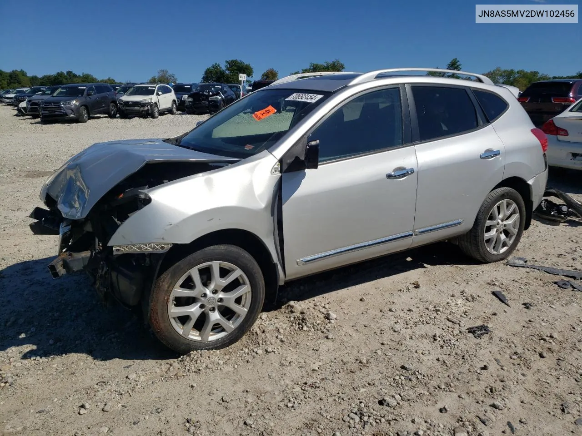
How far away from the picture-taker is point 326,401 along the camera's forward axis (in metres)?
2.87

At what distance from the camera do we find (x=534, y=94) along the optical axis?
14.5 metres

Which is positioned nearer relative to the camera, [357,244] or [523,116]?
[357,244]

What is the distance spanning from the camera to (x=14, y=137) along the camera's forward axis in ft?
56.0

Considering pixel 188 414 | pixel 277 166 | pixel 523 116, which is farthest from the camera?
pixel 523 116

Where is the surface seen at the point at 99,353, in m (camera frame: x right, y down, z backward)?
(-1.38, 0.98, -3.45)

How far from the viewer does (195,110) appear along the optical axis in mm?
26141

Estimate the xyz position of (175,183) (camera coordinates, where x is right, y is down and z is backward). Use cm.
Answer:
(-75, -23, -312)

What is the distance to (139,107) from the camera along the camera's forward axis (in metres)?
23.7

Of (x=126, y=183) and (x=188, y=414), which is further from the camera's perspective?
(x=126, y=183)

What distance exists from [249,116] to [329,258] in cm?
147

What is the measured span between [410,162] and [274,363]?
1.96 metres

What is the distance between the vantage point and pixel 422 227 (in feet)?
13.8

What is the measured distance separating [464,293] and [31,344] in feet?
11.7

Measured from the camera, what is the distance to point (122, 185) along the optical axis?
3453 millimetres

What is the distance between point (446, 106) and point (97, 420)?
3.78 metres

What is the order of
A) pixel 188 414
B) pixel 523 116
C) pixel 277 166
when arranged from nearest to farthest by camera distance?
1. pixel 188 414
2. pixel 277 166
3. pixel 523 116

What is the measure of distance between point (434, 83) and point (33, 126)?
21.7 metres

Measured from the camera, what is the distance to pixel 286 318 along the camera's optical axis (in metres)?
3.89

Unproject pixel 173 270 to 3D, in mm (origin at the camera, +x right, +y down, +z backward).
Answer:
(-765, 345, -3105)

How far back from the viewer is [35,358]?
11.1 ft

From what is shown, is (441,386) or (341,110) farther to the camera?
(341,110)

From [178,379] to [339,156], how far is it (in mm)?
1989
